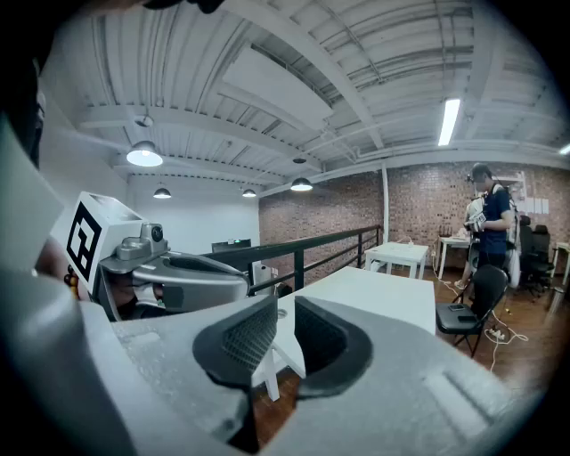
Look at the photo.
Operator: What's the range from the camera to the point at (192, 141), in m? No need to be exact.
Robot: 2.3 metres.
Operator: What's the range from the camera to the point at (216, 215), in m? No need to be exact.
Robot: 5.1 metres.
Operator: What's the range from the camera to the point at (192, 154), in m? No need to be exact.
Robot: 2.9 metres.
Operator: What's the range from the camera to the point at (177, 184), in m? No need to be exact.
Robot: 4.0 metres.
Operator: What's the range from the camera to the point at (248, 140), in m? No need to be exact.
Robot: 2.3 metres.
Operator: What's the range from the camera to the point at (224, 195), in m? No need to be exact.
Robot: 5.3 metres.
